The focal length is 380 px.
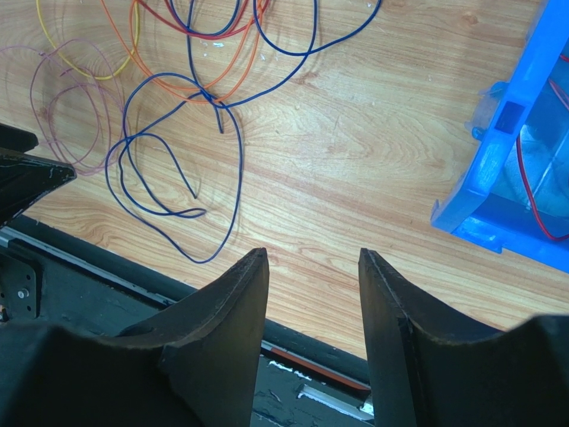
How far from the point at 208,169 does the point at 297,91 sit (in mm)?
100

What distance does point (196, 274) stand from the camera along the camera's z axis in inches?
14.08

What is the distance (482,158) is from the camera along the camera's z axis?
14.2 cm

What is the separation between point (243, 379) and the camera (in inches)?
3.92

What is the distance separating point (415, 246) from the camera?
27.2cm

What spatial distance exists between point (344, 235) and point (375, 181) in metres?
0.05

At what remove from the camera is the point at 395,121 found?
0.839 ft

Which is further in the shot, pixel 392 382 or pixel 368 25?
pixel 368 25

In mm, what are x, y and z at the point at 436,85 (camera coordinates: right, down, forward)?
(99, -83, 240)

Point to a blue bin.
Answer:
[510,151]

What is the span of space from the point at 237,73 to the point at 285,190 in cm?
9.5

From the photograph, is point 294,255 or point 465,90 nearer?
point 465,90

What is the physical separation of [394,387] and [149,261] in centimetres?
33.4

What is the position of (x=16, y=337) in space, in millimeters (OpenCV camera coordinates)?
(-24, 11, 36)

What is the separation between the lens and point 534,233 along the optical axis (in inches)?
7.73

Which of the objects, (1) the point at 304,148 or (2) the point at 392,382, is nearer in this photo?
(2) the point at 392,382

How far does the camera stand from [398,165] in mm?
262

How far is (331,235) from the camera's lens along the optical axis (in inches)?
11.64
